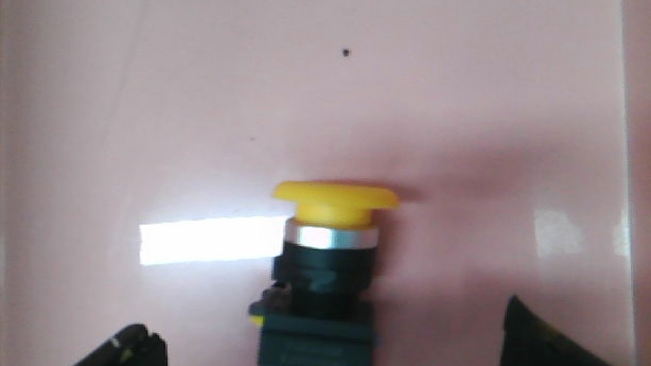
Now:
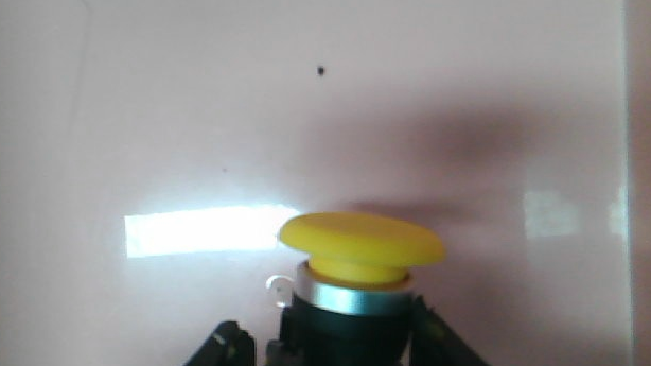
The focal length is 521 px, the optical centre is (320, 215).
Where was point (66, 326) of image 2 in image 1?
[81, 283]
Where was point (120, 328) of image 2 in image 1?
[133, 286]
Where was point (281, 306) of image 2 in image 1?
hidden
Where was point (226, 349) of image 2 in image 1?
on the gripper
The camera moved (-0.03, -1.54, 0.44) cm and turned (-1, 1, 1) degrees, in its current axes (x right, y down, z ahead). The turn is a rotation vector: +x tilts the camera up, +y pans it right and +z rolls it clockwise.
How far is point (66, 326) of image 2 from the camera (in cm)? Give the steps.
Same point in image 1: (81, 283)
Lens distortion: small
Without the rotation = (81, 283) rotated by (1, -1, -1) degrees = (72, 279)
Shift in y = 279 - 326 = -47 px
Pixels from centre = 279 - 215 = 64 px
Depth = (focal length * move down - pixels from centre * move ahead) / shift = (521 * (-1.54) - 64 * 0.44) / (-47) = (-802.34 - 28.16) / (-47) = -830.5 / (-47) = 17.7 cm
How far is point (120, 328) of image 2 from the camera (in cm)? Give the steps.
Same point in image 1: (133, 286)
Lens distortion: small
Without the rotation = (133, 286) rotated by (1, -1, -1) degrees = (124, 281)
Shift in y = 281 - 328 = -47 px
Pixels from centre = 281 - 215 = 66 px
Depth = (focal length * move down - pixels from centre * move ahead) / shift = (521 * (-1.54) - 66 * 0.44) / (-47) = (-802.34 - 29.04) / (-47) = -831.38 / (-47) = 17.7 cm
